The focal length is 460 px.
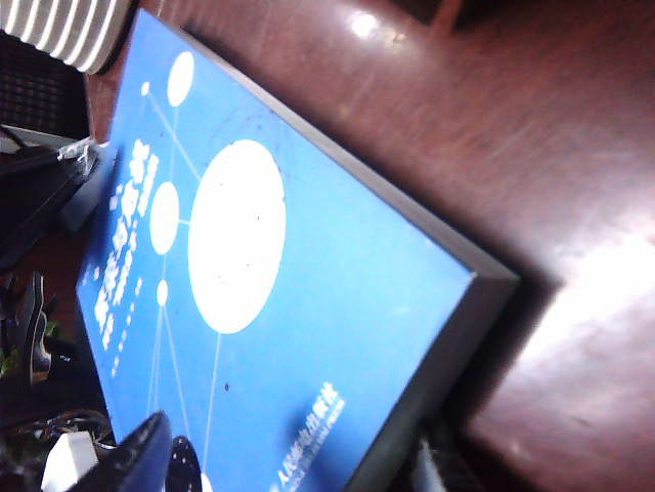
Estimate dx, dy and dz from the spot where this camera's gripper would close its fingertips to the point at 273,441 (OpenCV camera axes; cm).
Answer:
(-0.5, 0.9, 1.4)

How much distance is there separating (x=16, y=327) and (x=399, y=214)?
3.594ft

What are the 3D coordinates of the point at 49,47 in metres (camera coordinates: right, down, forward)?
(-0.205, -0.142, 0.336)

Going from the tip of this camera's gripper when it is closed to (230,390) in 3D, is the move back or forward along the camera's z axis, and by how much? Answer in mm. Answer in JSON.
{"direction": "forward", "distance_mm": 32}

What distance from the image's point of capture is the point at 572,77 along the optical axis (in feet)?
0.277

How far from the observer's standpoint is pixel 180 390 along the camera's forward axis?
153 millimetres

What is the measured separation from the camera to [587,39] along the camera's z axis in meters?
0.082

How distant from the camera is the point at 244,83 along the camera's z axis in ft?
0.474

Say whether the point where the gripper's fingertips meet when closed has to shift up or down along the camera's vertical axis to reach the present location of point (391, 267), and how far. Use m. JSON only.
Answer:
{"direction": "up", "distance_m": 0.033}

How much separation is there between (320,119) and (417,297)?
81 millimetres

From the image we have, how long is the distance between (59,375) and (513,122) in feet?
3.654

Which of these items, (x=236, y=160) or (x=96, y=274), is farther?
(x=96, y=274)

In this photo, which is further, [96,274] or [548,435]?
[96,274]

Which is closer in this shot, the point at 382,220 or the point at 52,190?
the point at 382,220

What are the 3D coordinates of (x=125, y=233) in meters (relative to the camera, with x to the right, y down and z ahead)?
(-0.096, -0.005, 0.216)

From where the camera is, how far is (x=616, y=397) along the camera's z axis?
74 mm

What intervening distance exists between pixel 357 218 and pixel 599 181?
43 millimetres

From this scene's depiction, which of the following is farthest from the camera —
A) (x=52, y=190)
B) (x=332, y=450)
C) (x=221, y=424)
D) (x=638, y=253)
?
(x=52, y=190)

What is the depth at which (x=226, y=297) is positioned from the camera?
0.135 meters

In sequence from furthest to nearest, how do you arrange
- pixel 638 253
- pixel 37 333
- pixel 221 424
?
pixel 37 333
pixel 221 424
pixel 638 253

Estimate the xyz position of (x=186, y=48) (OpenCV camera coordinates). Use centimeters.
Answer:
(-5.6, -7.4, 17.8)

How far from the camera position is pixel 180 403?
15.2 centimetres

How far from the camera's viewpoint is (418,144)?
0.367ft

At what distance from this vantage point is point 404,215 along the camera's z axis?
0.086m

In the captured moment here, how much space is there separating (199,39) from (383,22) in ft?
0.435

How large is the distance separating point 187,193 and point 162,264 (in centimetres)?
3.2

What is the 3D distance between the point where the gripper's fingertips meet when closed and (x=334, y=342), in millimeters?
19
